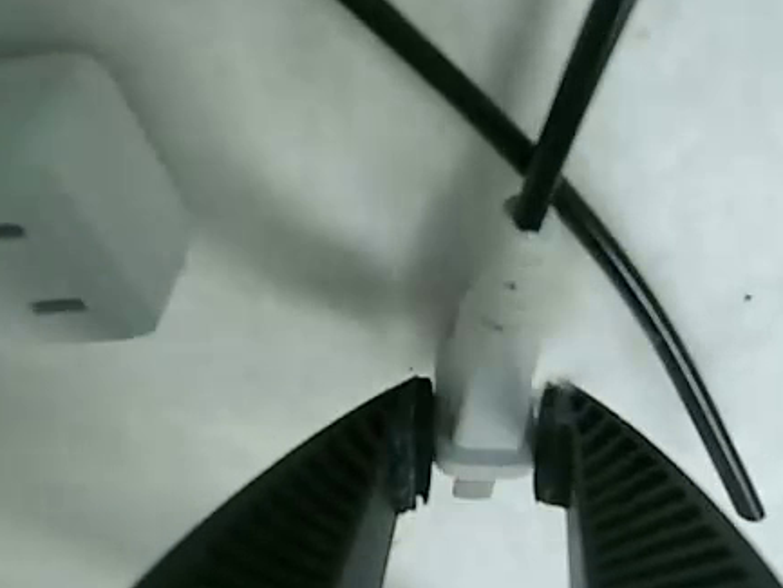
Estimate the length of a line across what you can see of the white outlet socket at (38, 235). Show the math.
True size ~ 3.2 cm
Endpoints: (25, 59), (46, 340)
Size in the image = sqrt((46 - 25)**2 + (340 - 59)**2) = 282 px
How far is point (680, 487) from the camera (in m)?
0.107
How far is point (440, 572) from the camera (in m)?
0.192
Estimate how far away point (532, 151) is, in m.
0.094
